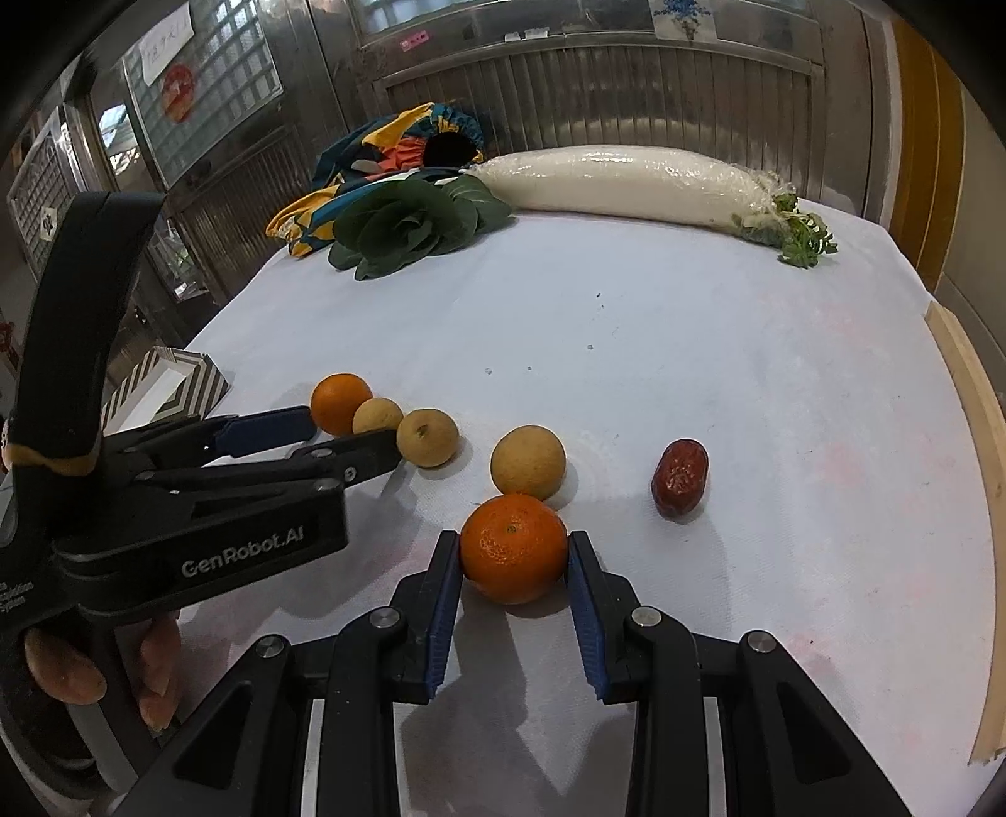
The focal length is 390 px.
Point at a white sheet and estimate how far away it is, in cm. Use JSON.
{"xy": [672, 347], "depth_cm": 18.1}
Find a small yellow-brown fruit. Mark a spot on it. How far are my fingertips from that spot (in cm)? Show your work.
Where the fingertips would meet: pixel (509, 553), depth ≈ 12.9 cm
Small yellow-brown fruit: pixel (529, 457), depth ≈ 13.0 cm
Ahead = object depth − fingertip depth = 13.0 − 12.9 = 0.1 cm
Right of the fingertips ≈ 0.7 cm
Down from the fingertips ≈ -3.3 cm
Distance = √(ahead² + right² + down²) = √(0.1² + 0.7² + (-3.3)²) = 3.4 cm
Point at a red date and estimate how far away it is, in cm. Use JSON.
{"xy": [679, 477], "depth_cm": 12.2}
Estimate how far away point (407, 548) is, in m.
0.142
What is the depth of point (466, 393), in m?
0.187
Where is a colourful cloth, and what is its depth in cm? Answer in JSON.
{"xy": [389, 146], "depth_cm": 39.9}
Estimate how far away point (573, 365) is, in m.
0.185
